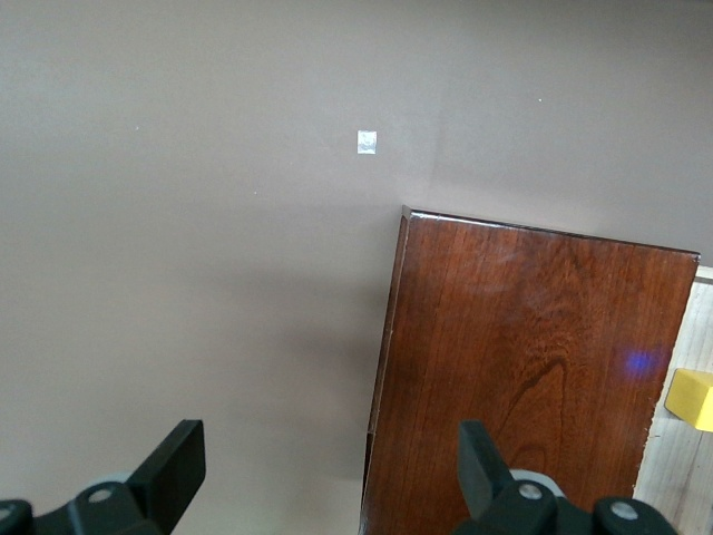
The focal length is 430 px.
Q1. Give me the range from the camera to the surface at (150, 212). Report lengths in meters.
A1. 0.604

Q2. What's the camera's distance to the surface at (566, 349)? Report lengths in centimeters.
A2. 39.2

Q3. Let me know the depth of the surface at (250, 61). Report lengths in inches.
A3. 22.1

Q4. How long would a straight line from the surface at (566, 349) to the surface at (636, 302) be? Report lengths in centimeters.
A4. 7.3

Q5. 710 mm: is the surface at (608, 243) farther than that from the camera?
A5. no

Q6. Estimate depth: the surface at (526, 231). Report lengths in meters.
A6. 0.376

